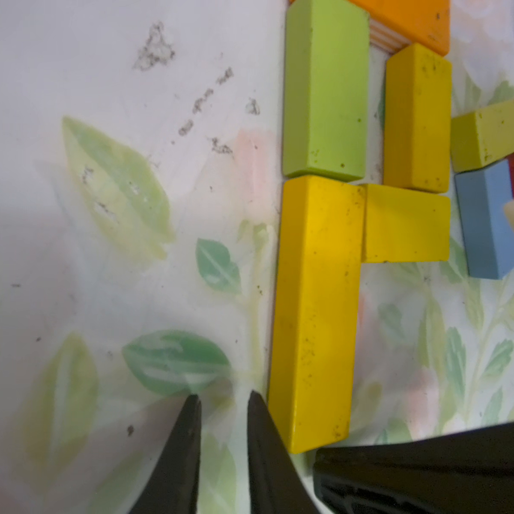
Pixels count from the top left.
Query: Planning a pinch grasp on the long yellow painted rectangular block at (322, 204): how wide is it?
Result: 32 mm
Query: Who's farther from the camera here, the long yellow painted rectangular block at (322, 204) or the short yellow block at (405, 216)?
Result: the short yellow block
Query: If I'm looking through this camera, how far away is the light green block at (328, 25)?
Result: 103 mm
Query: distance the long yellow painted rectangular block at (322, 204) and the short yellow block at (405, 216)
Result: 48 mm
